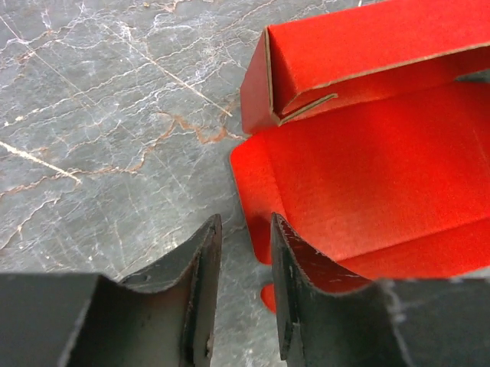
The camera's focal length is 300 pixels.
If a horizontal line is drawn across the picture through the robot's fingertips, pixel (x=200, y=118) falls above it.
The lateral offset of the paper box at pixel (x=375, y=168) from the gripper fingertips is 7.1 centimeters to the right.
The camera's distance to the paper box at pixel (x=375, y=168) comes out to 16.3 centimeters.
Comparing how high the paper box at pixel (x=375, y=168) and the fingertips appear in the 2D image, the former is higher.
